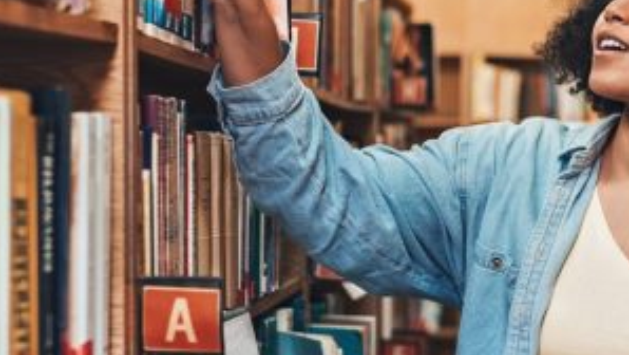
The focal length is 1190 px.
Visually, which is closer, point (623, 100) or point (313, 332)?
point (623, 100)

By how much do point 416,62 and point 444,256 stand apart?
1953 millimetres

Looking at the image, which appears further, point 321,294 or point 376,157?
point 321,294

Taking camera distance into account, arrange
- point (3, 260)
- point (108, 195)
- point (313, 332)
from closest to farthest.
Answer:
point (3, 260)
point (108, 195)
point (313, 332)

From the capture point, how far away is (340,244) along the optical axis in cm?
150

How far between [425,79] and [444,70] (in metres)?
1.83

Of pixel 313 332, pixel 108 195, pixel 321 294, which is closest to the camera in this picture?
pixel 108 195

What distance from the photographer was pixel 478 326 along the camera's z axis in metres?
1.55

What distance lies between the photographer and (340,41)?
256 cm

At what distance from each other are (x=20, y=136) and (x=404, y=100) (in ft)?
8.31

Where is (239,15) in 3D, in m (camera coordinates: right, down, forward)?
(-0.08, -0.18, 1.37)

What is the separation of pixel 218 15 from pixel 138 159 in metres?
0.20

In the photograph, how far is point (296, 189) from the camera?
141 centimetres

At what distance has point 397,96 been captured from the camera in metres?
3.46

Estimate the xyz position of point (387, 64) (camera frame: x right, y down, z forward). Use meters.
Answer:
(0.21, -0.32, 3.36)

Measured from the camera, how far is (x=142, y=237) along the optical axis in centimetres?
134

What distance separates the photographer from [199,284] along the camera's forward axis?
4.17ft

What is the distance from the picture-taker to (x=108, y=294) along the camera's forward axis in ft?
4.00

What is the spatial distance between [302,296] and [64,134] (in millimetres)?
1194

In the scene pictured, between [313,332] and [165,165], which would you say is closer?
[165,165]

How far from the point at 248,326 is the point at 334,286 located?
2.98ft

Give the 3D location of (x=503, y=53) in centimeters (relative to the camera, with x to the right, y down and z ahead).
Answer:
(80, -53, 504)

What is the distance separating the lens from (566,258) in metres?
1.49
